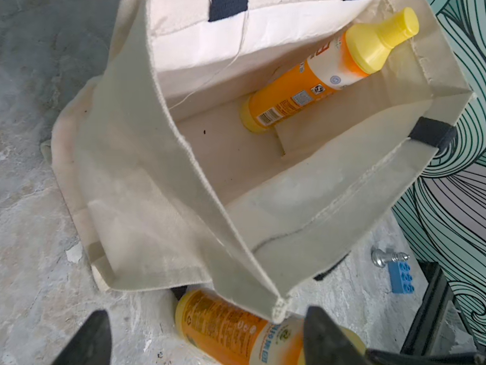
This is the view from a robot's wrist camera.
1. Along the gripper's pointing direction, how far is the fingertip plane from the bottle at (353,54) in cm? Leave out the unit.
27.4
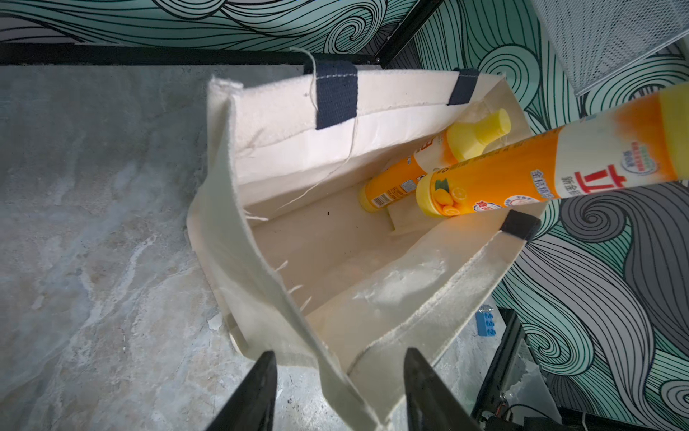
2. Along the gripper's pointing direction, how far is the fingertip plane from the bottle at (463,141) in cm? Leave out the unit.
23.2
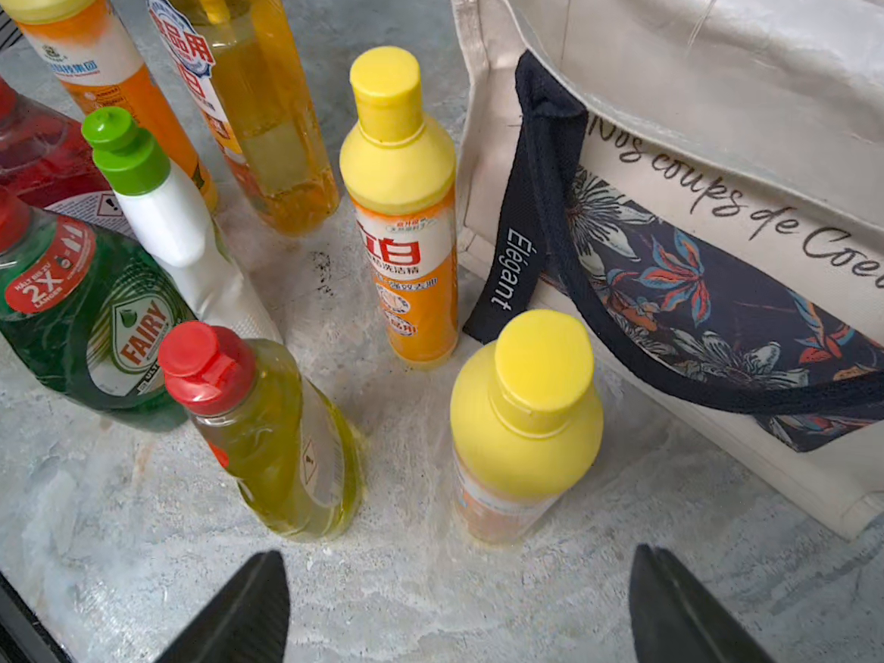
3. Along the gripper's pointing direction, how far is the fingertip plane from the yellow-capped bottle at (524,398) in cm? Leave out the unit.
4.7
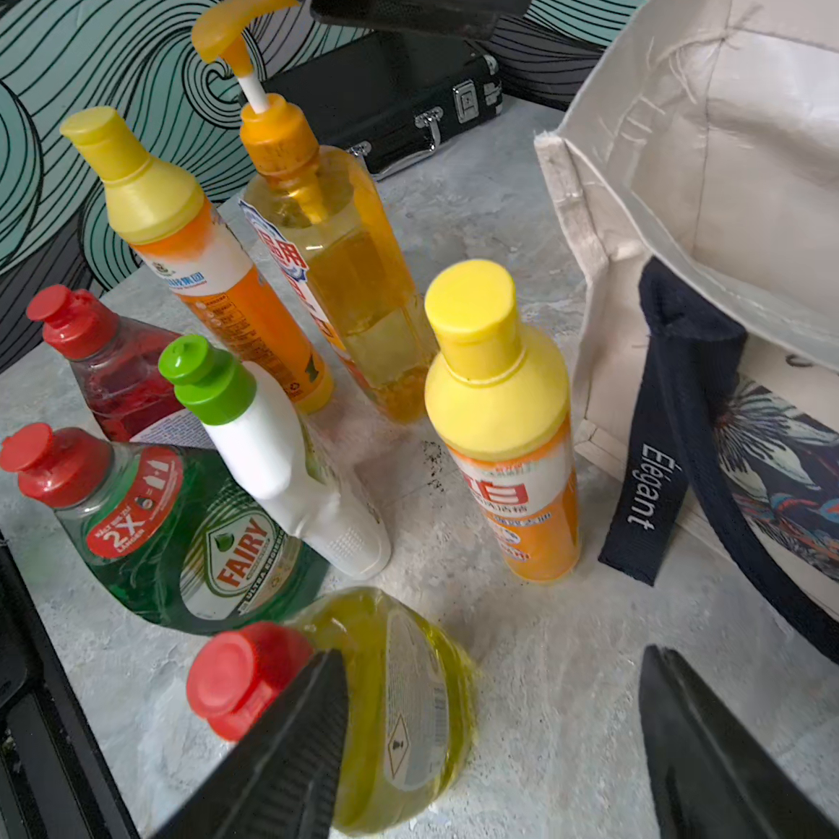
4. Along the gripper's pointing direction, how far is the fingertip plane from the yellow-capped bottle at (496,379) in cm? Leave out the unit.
7.9
